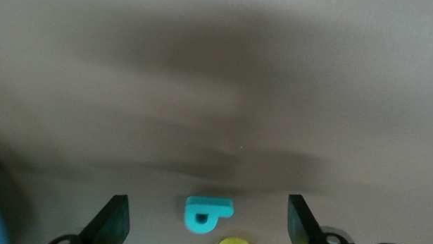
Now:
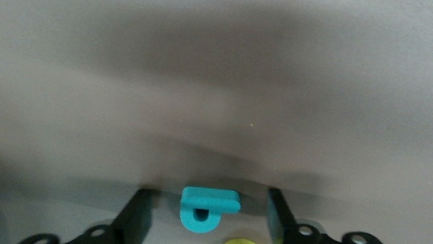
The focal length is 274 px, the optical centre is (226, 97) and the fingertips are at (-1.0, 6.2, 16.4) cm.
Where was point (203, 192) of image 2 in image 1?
[204, 201]
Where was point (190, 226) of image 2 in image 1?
[192, 227]
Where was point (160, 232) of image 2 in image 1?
[160, 227]
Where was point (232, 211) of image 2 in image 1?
[227, 215]
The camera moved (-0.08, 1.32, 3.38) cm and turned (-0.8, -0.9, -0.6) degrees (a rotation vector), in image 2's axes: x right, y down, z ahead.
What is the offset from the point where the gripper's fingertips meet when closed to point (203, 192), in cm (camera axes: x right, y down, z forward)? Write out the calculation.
Same point in image 1: (204, 201)
Lens distortion: small
Corrected for the turn = (204, 201) rotated by (0.8, 0.9, 0.6) degrees = (207, 196)
Parallax in x = 207 − 203 = 4 px, too small to triangulate
Depth by eye ≈ 14.5 cm
Right of the camera = (x − centre x) × depth ÷ focal length = (203 − 226) × 14.5 ÷ 274 = -1.2 cm
Down from the camera = (y − centre y) × depth ÷ focal length = (192 − 97) × 14.5 ÷ 274 = 5.0 cm
From the fingertips = (right, down, depth) − fingertips = (-1.2, 5.0, 14.5) − (-1.0, 6.2, 16.4) = (-0.2, -1.2, -1.9) cm
Would the fingertips close on that exact spot? maybe
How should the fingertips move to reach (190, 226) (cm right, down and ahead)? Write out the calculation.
Same point in image 1: (192, 227)
Lens distortion: small
Corrected for the turn = (192, 227) rotated by (0.8, 0.9, 0.6) degrees = (195, 222)
Parallax in x = 195 − 190 = 5 px, too small to triangulate
Depth by eye ≈ 14.8 cm
Right of the camera = (x − centre x) × depth ÷ focal length = (190 − 226) × 14.8 ÷ 274 = -1.9 cm
Down from the camera = (y − centre y) × depth ÷ focal length = (226 − 97) × 14.8 ÷ 274 = 7.0 cm
From the fingertips = (right, down, depth) − fingertips = (-1.9, 7.0, 14.8) − (-1.0, 6.2, 16.4) = (-0.9, 0.8, -1.6) cm
Would the fingertips close on that exact spot? yes
